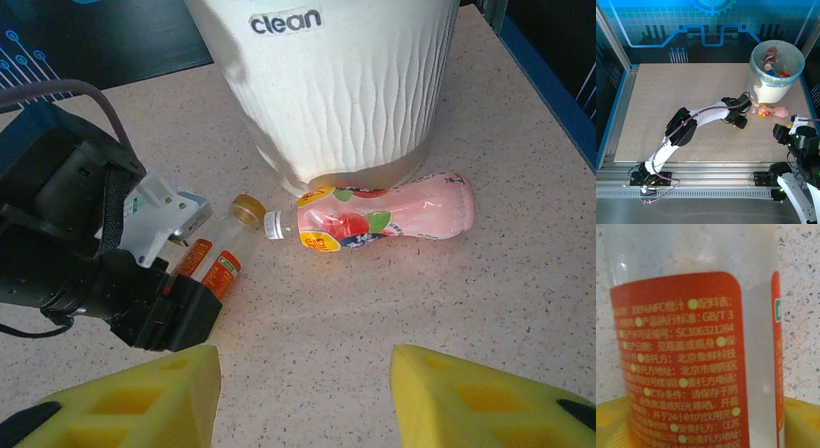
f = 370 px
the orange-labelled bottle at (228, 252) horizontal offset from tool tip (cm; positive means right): -7.7
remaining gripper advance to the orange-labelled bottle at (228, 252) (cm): 26.6
